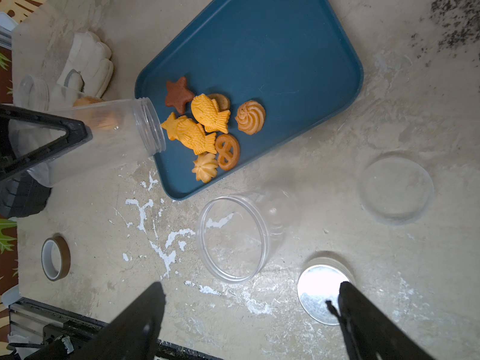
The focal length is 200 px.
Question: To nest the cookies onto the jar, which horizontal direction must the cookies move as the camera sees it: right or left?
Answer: left

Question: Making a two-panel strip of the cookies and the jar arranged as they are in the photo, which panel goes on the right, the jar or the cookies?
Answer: the cookies

